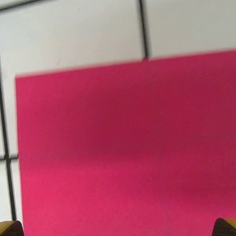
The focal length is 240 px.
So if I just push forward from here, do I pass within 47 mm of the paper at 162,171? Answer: Yes.
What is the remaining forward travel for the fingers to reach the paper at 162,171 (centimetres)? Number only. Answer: 5.0
